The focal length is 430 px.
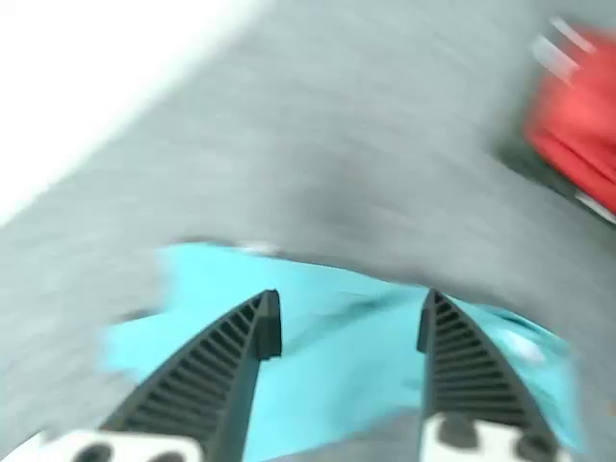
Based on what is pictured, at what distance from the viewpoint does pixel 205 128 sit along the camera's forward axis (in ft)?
1.37

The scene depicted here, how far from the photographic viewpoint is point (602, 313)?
12.48 inches

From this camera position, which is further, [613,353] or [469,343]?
[613,353]

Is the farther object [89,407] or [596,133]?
[89,407]

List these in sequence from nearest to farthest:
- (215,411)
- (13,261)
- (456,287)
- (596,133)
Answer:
(215,411)
(596,133)
(456,287)
(13,261)

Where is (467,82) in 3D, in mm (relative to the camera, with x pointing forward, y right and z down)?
(393, 144, -135)

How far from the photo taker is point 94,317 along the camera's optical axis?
37.3 centimetres

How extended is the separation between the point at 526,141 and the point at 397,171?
0.10 m

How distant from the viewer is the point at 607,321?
1.032 ft

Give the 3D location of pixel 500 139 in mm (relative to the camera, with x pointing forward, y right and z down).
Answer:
(371, 164, -79)

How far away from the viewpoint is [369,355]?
13.02 inches

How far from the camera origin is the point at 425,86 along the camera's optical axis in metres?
0.40

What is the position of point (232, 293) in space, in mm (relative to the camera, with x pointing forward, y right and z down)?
(362, -62, 51)

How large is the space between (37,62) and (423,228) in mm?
335

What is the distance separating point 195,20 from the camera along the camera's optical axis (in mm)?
413

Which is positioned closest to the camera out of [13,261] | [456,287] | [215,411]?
[215,411]

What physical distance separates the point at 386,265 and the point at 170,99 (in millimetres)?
269

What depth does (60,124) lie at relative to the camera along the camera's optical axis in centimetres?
39.0

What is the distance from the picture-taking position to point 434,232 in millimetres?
354

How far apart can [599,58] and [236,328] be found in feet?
1.24

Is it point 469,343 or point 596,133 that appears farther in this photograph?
point 596,133

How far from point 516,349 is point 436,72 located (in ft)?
0.82

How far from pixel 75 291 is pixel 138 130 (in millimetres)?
163
